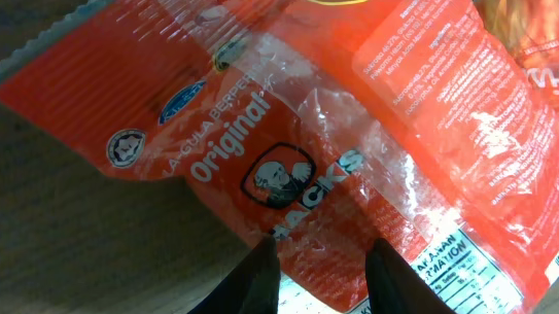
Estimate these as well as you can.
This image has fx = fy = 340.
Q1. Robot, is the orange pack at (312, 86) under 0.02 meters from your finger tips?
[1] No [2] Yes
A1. 1

